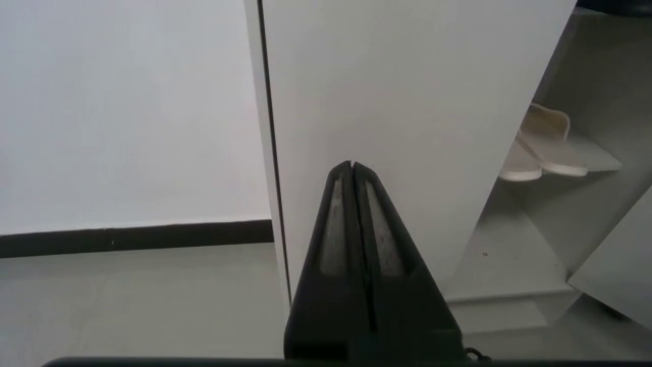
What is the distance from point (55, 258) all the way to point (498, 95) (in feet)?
3.256

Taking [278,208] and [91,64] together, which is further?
[91,64]

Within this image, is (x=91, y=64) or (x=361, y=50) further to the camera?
(x=91, y=64)

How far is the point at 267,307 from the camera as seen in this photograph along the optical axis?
73.4 centimetres

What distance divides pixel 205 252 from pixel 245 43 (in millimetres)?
511

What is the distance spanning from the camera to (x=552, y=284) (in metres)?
0.629

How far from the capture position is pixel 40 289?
76.1 cm

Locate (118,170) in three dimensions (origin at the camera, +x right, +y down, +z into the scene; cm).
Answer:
(-42.9, -3.5, 69.5)

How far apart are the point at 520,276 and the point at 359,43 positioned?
581 millimetres

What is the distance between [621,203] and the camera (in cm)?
52.6

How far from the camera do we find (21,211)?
0.741 metres

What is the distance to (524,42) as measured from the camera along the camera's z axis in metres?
0.297

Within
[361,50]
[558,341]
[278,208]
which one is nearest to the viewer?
[361,50]

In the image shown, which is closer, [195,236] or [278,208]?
[278,208]

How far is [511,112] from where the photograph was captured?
34.3 centimetres

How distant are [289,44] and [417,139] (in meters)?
0.161

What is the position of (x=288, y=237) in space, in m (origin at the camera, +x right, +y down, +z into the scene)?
(-0.045, 0.061, 0.417)

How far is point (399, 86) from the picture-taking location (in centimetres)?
30.8

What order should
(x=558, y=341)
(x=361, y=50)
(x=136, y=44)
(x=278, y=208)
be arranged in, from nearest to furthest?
(x=361, y=50) < (x=278, y=208) < (x=136, y=44) < (x=558, y=341)

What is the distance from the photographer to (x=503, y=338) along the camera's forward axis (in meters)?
0.715

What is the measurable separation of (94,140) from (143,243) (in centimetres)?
28.2

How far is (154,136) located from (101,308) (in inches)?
15.91

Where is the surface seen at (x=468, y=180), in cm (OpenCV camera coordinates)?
(17.0, -0.8, 39.9)
